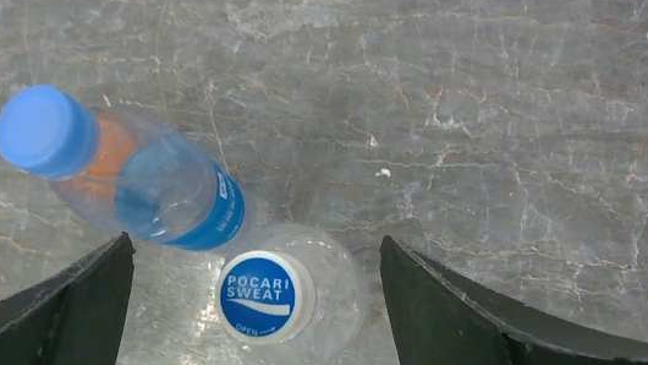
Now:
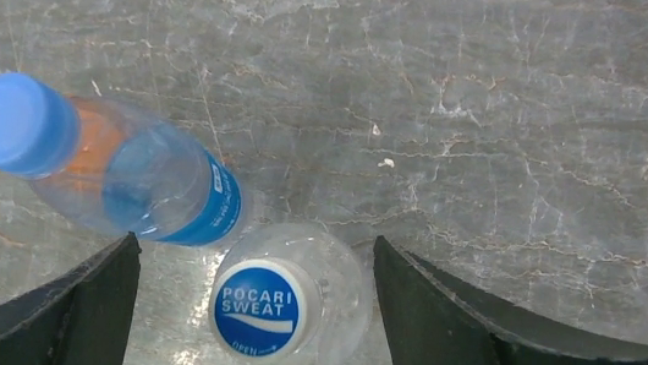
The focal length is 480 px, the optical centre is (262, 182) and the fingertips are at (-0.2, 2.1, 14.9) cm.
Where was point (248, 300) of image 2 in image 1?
[250, 287]
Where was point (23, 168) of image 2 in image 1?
[50, 170]
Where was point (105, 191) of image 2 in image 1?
[118, 195]
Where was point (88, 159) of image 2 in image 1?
[104, 164]
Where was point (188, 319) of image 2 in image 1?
[194, 322]
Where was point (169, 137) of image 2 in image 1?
[179, 146]
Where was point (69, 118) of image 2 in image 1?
[90, 126]
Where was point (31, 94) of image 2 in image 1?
[57, 105]
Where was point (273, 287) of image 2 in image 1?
[273, 275]
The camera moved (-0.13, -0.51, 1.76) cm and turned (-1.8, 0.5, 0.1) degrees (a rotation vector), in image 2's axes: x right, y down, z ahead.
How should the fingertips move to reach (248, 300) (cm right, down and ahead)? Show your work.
Match in image 1: (250, 287)
Lens distortion: small
Without the rotation = (250, 287) rotated by (1.8, -0.5, -0.1) degrees = (246, 271)
Parallax in y = 271 - 300 = -29 px
Pixels from centre = 271 - 182 = 89 px
Depth = (focal length * move down - pixels from centre * move ahead) / parallax = (480 * (-0.51) - 89 * 1.76) / (-29) = (-244.8 - 156.64) / (-29) = -401.44 / (-29) = 13.8 cm
Right of the camera = (x - centre x) * depth / focal length = (248 - 262) * 13.8 / 480 = -0.4 cm
Down from the camera = (y - centre y) * depth / focal length = (300 - 182) * 13.8 / 480 = 3.4 cm
From the fingertips = (right, down, depth) - fingertips = (-0.4, 3.4, 13.8) - (-0.2, 2.1, 14.9) = (-0.2, 1.3, -1.1) cm
Would closing now pinch that exact spot? yes
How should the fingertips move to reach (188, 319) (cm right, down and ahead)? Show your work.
Match in image 1: (194, 322)
Lens distortion: small
Without the rotation = (194, 322) rotated by (1.8, -0.5, -0.1) degrees = (191, 306)
Parallax in y = 306 - 319 = -13 px
Pixels from centre = 306 - 182 = 124 px
Depth = (focal length * move down - pixels from centre * move ahead) / parallax = (480 * (-0.51) - 124 * 1.76) / (-13) = (-244.8 - 218.24) / (-13) = -463.04 / (-13) = 35.6 cm
Right of the camera = (x - centre x) * depth / focal length = (188 - 262) * 35.6 / 480 = -5.5 cm
Down from the camera = (y - centre y) * depth / focal length = (319 - 182) * 35.6 / 480 = 10.2 cm
From the fingertips = (right, down, depth) - fingertips = (-5.5, 10.2, 35.6) - (-0.2, 2.1, 14.9) = (-5.3, 8.1, 20.7) cm
Would closing now pinch that exact spot? no
